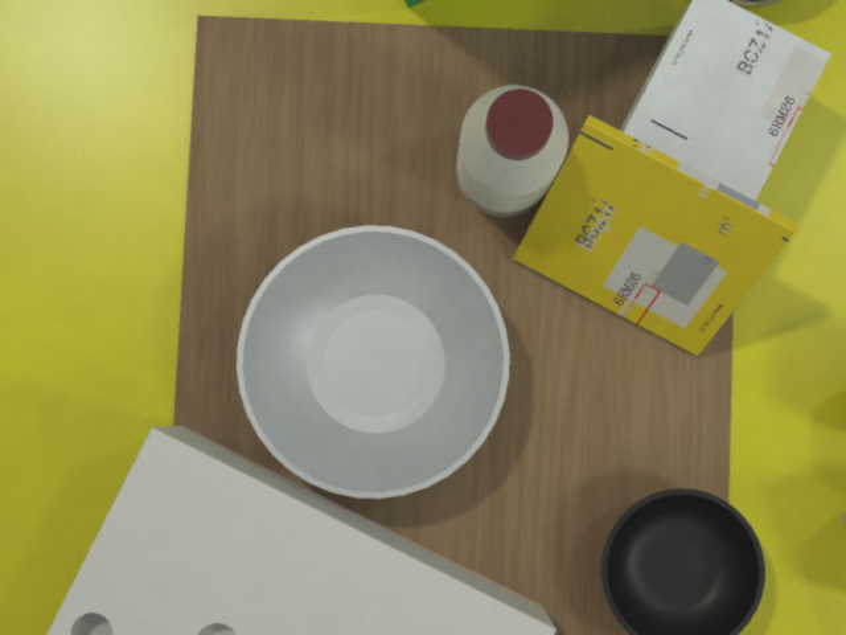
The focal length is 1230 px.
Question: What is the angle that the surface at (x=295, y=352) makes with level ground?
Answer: about 37°

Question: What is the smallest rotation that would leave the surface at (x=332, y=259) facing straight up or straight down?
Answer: about 55°

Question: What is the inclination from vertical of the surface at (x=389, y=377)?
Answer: about 90°

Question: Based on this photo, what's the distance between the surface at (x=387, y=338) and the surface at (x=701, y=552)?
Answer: about 7.8 inches

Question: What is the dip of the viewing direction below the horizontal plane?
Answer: about 86°

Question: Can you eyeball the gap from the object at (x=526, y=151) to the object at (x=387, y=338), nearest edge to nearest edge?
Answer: about 1.2 inches

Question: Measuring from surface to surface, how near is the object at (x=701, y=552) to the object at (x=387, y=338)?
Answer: about 3.1 inches

